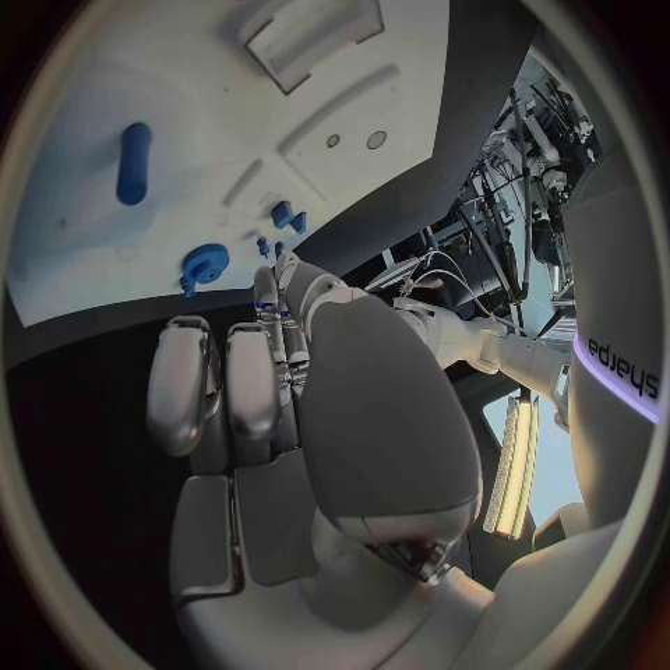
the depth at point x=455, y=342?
about 34.1 cm

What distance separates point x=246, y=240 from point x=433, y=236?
about 129.2 cm

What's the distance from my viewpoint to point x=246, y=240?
about 22.7 cm

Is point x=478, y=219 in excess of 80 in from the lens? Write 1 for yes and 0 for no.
0

